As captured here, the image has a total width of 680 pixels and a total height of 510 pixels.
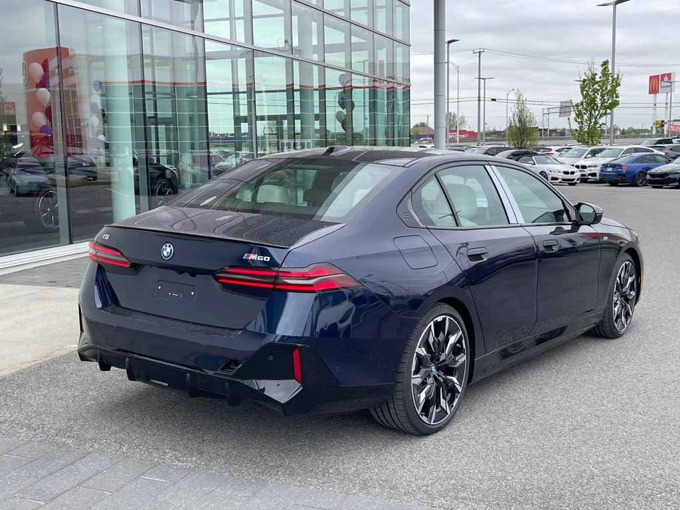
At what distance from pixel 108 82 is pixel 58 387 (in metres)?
8.71

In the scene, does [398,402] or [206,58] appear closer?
[398,402]

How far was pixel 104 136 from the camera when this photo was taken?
488 inches

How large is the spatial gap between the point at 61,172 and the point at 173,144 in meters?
2.81

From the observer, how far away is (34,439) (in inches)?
159

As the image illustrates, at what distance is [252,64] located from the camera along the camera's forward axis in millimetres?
16250

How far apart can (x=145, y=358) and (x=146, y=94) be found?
1029 centimetres

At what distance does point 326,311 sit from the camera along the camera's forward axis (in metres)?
3.47

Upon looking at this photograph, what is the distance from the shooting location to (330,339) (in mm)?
3482

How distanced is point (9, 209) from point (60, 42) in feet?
9.03

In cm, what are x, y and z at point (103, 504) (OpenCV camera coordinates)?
(-103, 109, 325)

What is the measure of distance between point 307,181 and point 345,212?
473 mm

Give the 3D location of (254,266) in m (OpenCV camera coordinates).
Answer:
(-0.40, 0.05, 3.46)

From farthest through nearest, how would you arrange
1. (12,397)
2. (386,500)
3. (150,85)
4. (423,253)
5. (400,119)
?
(400,119) → (150,85) → (12,397) → (423,253) → (386,500)

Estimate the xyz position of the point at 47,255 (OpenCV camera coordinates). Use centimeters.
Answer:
(-429, 0, 1095)

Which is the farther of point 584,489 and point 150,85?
point 150,85

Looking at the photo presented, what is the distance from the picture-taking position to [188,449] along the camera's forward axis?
3.86 metres

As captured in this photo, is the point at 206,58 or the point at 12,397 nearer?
the point at 12,397

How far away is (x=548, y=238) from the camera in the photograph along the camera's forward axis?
5051 mm

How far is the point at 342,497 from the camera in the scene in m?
3.32

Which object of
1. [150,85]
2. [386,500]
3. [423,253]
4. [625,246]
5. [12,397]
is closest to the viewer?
[386,500]

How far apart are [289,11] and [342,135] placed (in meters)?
4.04

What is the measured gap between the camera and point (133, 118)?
42.3 ft
